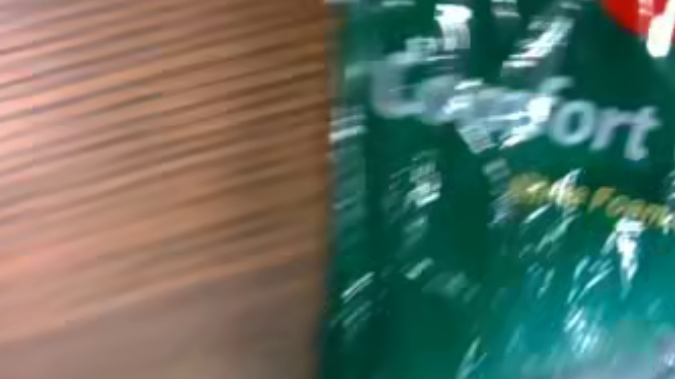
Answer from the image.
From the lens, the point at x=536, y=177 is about 0.119m away.
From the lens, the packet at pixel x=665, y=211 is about 0.120m away.
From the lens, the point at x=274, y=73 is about 0.123m away.
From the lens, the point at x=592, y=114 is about 0.116m away.
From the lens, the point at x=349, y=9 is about 0.118m away.
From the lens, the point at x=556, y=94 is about 0.116m away.
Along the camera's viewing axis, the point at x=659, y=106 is 0.116m out.
